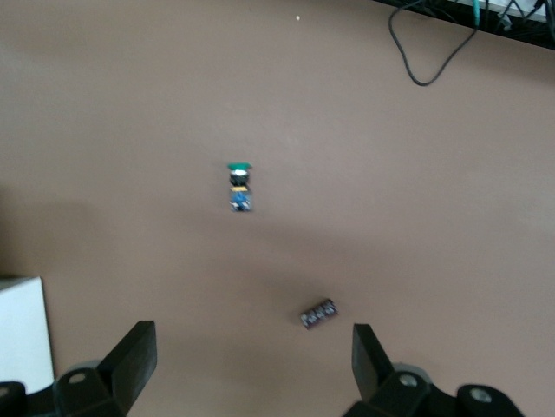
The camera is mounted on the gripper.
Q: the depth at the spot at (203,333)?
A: 60.6 cm
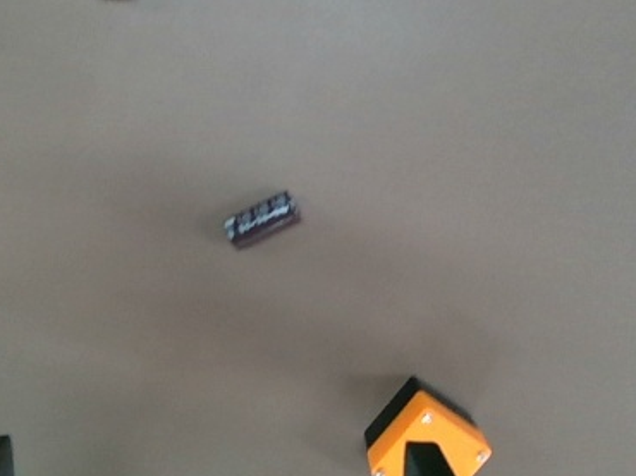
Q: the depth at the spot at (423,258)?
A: 60.2 cm
